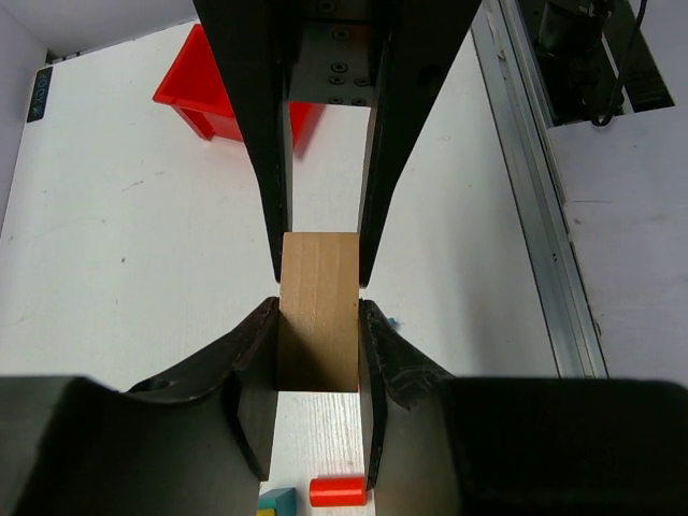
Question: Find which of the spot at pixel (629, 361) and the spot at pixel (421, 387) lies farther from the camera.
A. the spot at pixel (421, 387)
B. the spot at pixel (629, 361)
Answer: B.

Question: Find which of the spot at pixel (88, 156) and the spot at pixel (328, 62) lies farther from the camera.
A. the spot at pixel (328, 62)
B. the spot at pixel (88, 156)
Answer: B.

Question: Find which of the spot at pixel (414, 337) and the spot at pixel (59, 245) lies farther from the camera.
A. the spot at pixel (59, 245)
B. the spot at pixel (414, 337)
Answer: A.

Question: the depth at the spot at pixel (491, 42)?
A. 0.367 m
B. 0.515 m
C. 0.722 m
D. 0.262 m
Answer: B.

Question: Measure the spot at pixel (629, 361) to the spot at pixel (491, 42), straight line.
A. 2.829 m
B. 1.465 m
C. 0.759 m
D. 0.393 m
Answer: D.

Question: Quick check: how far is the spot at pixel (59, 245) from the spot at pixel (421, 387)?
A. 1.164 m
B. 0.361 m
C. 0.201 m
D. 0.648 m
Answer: D.

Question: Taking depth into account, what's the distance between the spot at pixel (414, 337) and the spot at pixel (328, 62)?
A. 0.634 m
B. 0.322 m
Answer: B.

